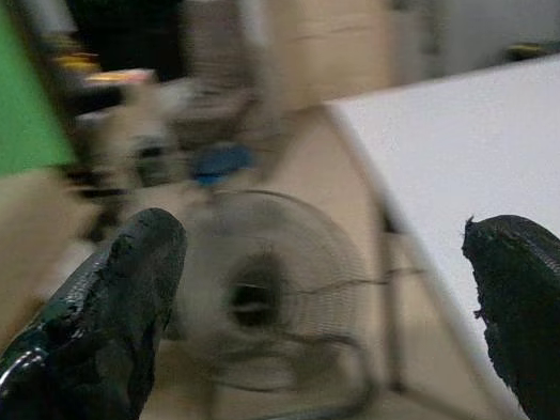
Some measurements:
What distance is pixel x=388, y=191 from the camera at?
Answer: About 46.1 cm.
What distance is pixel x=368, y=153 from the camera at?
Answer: About 56.1 cm.
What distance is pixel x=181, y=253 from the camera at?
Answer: About 10.0 cm.
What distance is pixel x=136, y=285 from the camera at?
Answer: About 7.6 cm.
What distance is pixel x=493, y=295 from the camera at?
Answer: About 8.7 cm.
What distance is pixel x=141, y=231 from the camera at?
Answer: About 8.5 cm.
